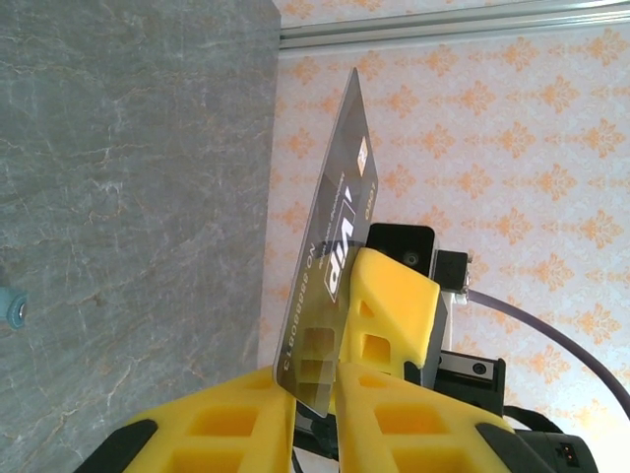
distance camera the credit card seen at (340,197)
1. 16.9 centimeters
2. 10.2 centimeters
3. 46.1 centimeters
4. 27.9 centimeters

2

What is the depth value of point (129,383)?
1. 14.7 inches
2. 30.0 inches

1

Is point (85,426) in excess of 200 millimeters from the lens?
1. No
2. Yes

2

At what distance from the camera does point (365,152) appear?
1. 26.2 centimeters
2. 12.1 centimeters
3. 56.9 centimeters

2

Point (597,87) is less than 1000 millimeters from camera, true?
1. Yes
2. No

1

